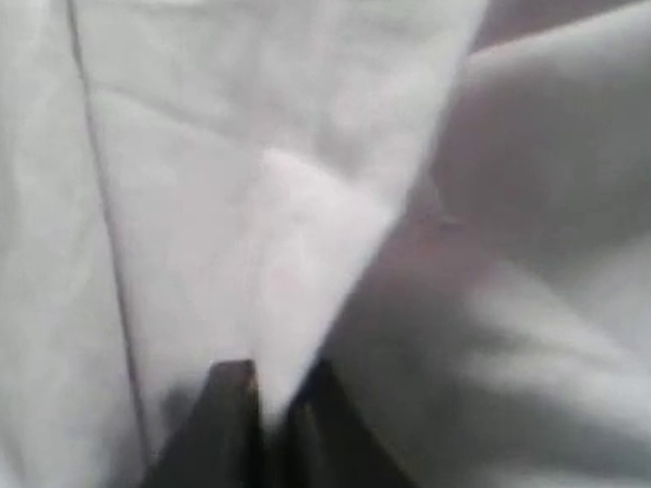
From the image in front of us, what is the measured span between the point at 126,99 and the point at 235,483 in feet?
0.29

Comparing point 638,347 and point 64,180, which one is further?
point 64,180

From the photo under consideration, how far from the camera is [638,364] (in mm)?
120

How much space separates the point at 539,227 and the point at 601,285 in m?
0.01

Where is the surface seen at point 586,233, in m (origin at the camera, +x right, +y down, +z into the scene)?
(0.038, -0.001, 0.129)

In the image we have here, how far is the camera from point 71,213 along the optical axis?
0.15 m

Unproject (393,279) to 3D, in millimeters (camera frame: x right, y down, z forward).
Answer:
(11, 6, 133)

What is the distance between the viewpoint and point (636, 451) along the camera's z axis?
11.6 cm

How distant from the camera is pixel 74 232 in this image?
0.15m

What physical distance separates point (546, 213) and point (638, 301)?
0.02 m

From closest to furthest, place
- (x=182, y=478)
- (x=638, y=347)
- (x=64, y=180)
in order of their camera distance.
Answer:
(x=182, y=478), (x=638, y=347), (x=64, y=180)

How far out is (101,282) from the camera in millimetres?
143

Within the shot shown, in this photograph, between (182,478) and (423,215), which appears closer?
(182,478)

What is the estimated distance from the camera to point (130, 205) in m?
0.15

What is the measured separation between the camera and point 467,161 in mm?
135

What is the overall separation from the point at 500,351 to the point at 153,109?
74 mm

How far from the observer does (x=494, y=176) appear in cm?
13.4

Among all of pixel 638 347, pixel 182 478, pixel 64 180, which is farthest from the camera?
pixel 64 180

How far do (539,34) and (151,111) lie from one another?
68 millimetres

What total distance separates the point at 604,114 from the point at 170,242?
0.07 meters

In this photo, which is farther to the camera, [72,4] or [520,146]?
[72,4]

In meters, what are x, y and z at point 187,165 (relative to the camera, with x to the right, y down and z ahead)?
(-0.024, -0.014, 0.147)

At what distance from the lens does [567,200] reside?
13.0 cm
